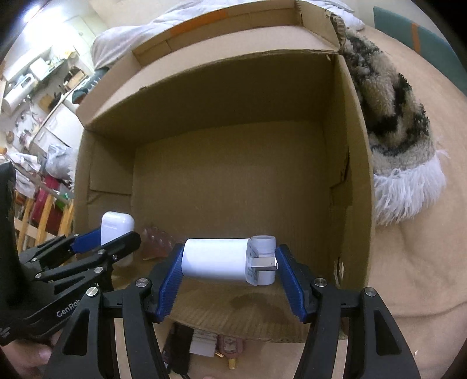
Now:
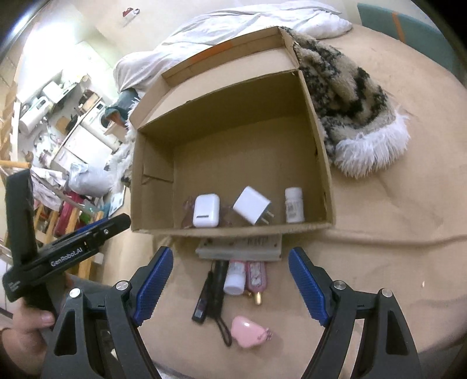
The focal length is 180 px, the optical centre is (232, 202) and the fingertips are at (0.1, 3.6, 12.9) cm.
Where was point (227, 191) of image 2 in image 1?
[202, 218]
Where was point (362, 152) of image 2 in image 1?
[396, 198]
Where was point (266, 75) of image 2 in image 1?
[279, 51]
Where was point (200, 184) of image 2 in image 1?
[166, 203]
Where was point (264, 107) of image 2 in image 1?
[267, 102]
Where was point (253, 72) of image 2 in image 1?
[256, 47]
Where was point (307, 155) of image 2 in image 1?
[320, 185]
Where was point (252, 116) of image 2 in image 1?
[247, 113]
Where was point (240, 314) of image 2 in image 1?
[210, 375]
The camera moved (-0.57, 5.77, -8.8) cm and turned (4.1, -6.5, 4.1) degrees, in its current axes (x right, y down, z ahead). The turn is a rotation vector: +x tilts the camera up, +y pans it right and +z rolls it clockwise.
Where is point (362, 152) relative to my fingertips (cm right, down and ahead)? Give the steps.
Match in image 1: (396, 198)
Lens distortion: too large to triangulate
Depth by eye ≈ 18.4 cm
Right of the camera ≈ 17.2 cm
Down from the camera ≈ -6.5 cm
From the fingertips = (right, down, depth) - fingertips = (17.2, -6.5, 18.4) - (0.1, 3.6, 12.9) = (17.1, -10.1, 5.5) cm
Between the fingers? no
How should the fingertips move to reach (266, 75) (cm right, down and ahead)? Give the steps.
Match in image 1: (279, 51)
Lens distortion: large, but it mostly cancels out here
Without the rotation = (279, 51) rotated by (-4.1, 6.5, -4.1) degrees = (288, 64)
Disparity in x = 288 - 266 = 22 px
Pixels from centre = 288 - 232 = 56 px
Depth = (focal length × move right - pixels from centre × move ahead) / disparity = (180 × (-0.57) - 56 × (-8.8)) / 22 = (-102.6 - (-492.8)) / 22 = 390.2 / 22 = 17.7 cm
Right of the camera ≈ 4.2 cm
Down from the camera ≈ -15.5 cm
From the fingertips = (right, down, depth) - fingertips = (4.2, -15.5, 17.7) - (0.1, 3.6, 12.9) = (4.1, -19.1, 4.8) cm
Between the fingers? no
